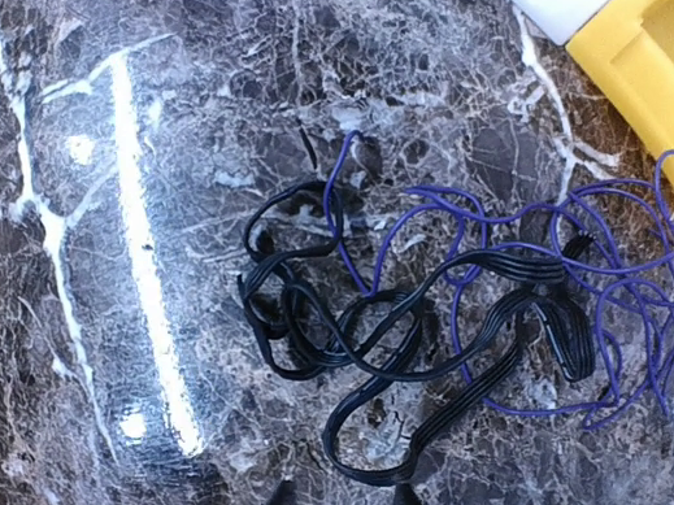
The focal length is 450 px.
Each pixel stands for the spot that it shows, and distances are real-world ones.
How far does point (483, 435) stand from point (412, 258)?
73mm

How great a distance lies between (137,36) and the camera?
172 millimetres

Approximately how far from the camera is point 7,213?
0.547 feet

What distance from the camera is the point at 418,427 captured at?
0.501 feet

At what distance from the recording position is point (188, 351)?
0.522ft

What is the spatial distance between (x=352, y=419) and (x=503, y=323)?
0.217 ft

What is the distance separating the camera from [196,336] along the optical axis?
15.9 cm

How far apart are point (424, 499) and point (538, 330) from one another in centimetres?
7.9

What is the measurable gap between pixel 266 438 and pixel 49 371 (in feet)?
0.326

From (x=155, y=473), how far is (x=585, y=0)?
0.242m

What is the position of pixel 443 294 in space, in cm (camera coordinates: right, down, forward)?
(3.9, 1.5, 15.8)

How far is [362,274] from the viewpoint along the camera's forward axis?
0.524 ft

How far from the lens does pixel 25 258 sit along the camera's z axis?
0.164m

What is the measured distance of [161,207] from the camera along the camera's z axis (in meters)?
0.164

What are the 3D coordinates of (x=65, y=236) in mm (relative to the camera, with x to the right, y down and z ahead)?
(-115, -8, 165)

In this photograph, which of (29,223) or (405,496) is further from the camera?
(29,223)

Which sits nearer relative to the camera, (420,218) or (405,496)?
(405,496)

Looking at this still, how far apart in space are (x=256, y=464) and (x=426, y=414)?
0.067m

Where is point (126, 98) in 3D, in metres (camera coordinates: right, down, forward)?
(-0.090, -0.067, 0.169)

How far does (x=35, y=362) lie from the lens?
16.0cm

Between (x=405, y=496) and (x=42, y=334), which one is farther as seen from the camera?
(x=42, y=334)
